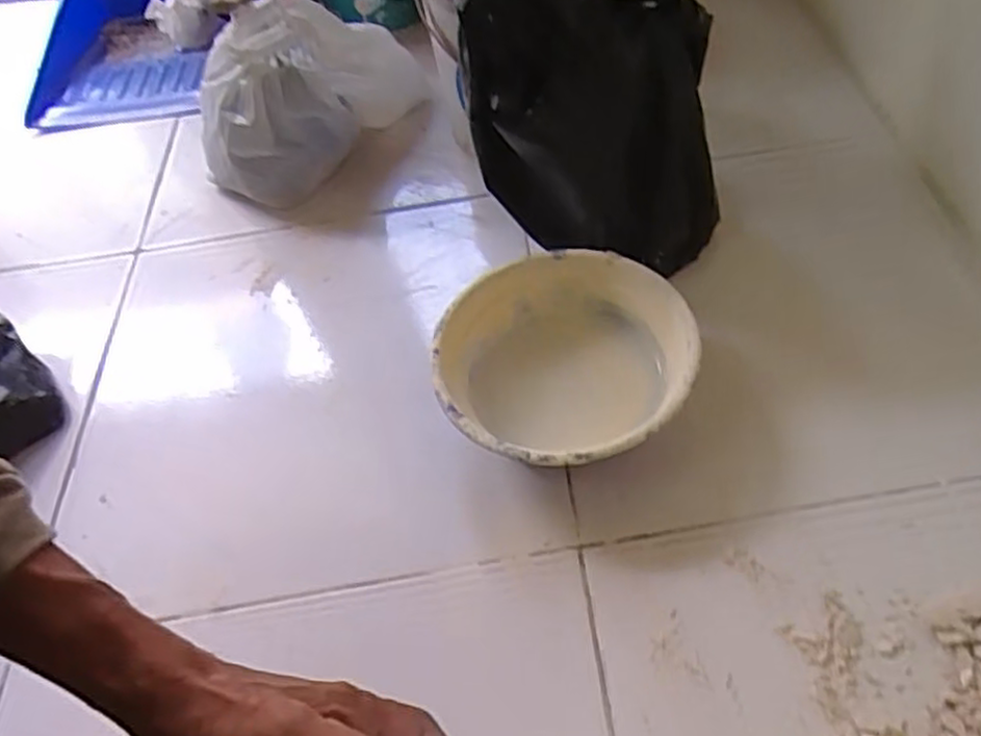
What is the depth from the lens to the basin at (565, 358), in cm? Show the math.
Opposite edges: (430, 358), (701, 358)
Actual span parallel to the image plane ≈ 21.4 cm
Span in the image = 701 − 430 = 271 px
Focal length ≈ 730 px
Depth = focal length × actual span / span in the image = 730 × 21.4 / 271 = 57.6 cm
